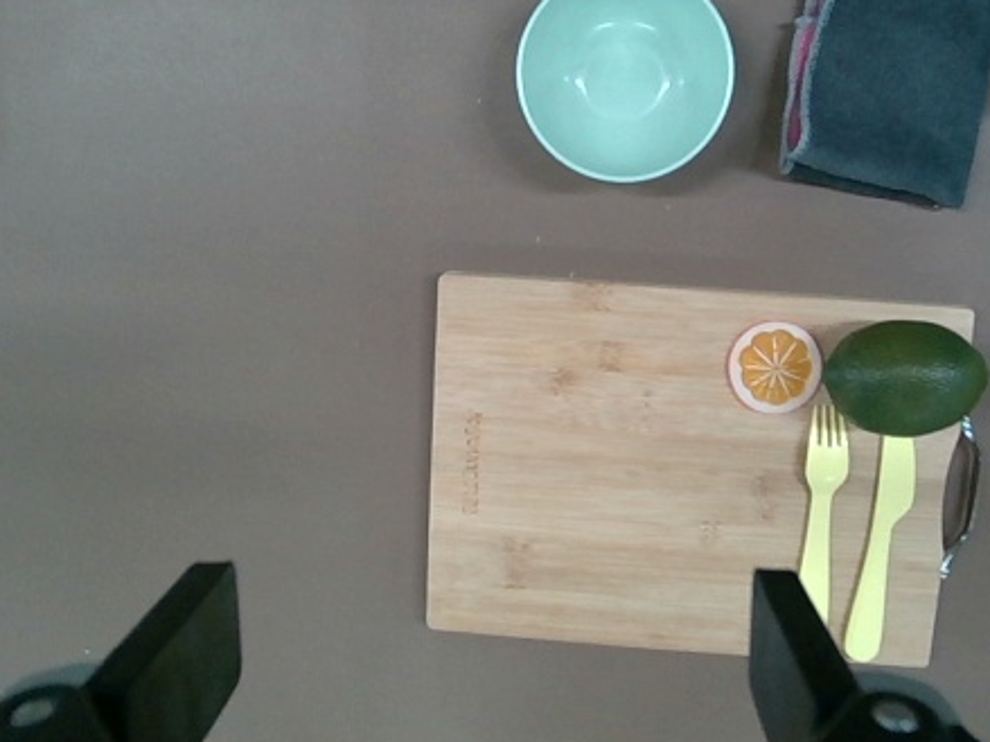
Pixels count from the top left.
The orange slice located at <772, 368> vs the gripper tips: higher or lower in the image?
The orange slice located at <772, 368> is higher in the image.
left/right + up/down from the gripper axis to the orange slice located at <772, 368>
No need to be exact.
Move 0.14 m to the right and 0.04 m down.
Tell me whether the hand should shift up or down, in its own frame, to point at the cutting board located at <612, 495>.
It's down in the gripper's frame.
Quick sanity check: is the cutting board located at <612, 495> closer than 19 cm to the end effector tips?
no
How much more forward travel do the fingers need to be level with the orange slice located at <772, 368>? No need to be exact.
0.36 m along the approach axis.
